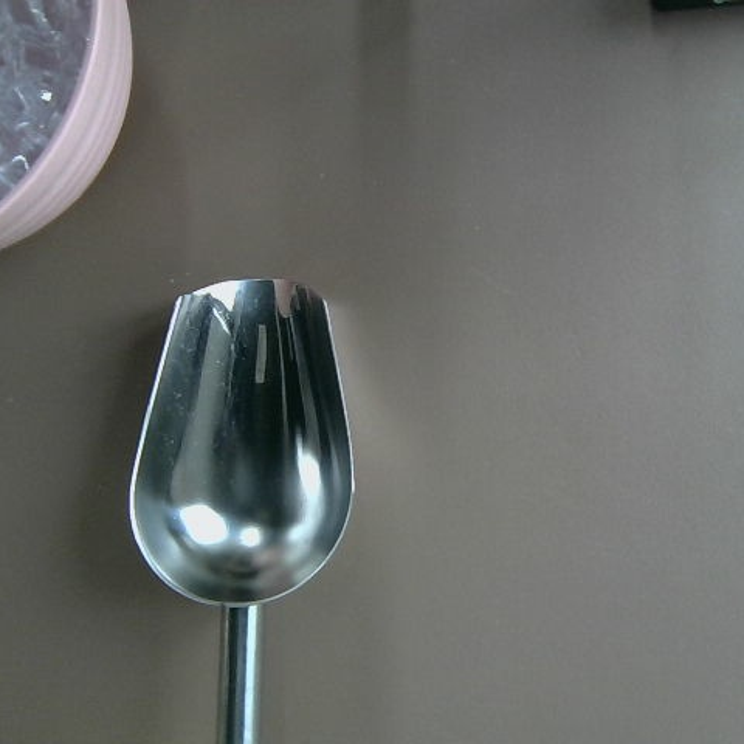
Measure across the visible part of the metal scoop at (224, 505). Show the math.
True size ≈ 9.5 cm
Edge pixels: (131, 487), (343, 530)
Apparent size = √((343 − 131)² + (530 − 487)²) = 216 px
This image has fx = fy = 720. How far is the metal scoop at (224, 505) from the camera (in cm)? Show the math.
Distance from the camera = focal length × true size ÷ apparent size = 720 × 9.5 ÷ 216 = 31.7 cm
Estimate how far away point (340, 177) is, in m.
0.35
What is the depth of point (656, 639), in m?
0.34
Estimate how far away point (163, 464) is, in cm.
32.1
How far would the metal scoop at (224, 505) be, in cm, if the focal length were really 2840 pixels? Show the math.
Distance from the camera = focal length × true size ÷ apparent size = 2840 × 9.5 ÷ 216 = 124.9 cm
